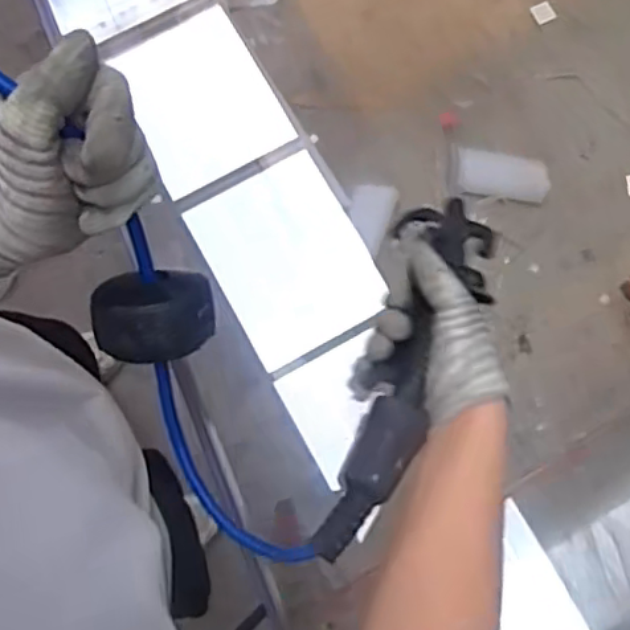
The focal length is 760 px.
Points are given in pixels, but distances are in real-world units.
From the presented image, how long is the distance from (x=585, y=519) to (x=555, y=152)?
115.6cm

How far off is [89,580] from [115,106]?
203 millimetres

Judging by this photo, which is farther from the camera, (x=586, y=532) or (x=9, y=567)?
(x=586, y=532)

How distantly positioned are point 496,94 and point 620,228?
15.42 inches

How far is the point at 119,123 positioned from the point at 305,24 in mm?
1390

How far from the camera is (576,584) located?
57.0 centimetres

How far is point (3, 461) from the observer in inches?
13.23

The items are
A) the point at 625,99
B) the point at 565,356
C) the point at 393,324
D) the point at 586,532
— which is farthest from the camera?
the point at 625,99

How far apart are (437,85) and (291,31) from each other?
0.34m

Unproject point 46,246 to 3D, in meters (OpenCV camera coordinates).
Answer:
(-0.135, -0.034, 0.375)

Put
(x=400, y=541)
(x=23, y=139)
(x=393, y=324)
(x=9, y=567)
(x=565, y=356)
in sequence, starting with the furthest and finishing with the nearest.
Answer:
(x=565, y=356)
(x=393, y=324)
(x=400, y=541)
(x=23, y=139)
(x=9, y=567)

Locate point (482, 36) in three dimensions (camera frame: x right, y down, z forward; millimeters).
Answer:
(381, -634, 1694)

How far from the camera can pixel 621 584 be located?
56.0 cm

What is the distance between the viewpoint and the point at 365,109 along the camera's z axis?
1.62m

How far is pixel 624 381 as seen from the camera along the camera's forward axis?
142.7cm

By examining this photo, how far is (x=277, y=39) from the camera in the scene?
1.62 m

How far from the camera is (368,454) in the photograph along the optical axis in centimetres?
49.2

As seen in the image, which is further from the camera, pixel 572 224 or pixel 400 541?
pixel 572 224

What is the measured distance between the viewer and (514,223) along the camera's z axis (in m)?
1.56

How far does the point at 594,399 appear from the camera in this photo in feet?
4.66

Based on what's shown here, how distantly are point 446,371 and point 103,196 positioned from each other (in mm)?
245

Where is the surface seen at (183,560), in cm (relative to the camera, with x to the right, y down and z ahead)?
(-11.1, 20.6, 64.8)

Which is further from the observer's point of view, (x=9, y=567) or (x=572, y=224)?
(x=572, y=224)
